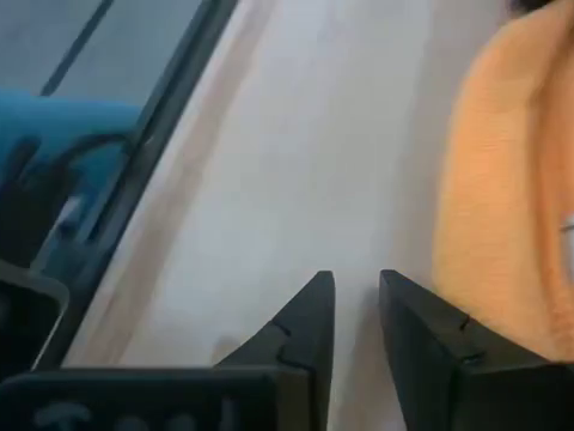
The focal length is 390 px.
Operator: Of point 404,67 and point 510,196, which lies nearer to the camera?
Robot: Point 510,196 is nearer.
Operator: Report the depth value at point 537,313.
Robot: Roughly 9.5cm from the viewpoint.
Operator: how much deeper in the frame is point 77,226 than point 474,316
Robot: By about 5.4cm.
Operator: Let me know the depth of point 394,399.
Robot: Depth: 10.1cm.
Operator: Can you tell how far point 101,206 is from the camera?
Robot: Approximately 15.9cm.
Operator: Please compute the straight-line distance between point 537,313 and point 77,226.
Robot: About 15.6cm, straight-line.
